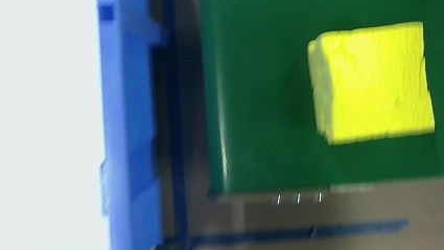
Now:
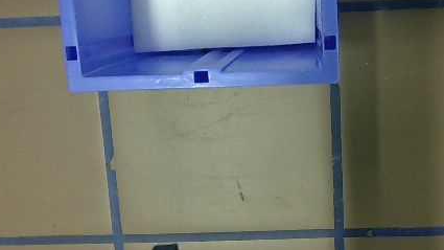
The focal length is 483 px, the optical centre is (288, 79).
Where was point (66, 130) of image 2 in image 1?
out of view
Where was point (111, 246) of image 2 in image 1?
out of view
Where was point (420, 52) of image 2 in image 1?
out of view
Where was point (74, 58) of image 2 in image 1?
out of view
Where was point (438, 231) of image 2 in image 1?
out of view
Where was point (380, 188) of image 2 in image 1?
out of view
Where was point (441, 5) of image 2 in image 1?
[316, 236]
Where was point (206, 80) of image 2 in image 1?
out of view
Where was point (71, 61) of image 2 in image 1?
out of view
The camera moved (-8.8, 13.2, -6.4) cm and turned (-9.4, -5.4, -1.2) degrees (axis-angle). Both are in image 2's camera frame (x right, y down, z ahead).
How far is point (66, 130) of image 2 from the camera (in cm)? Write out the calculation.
In image 1: out of view, so can't triangulate
Depth by eye ≈ 50.4 cm
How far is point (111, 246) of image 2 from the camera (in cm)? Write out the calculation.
In image 1: out of view, so can't triangulate
Depth by eye ≈ 52.4 cm
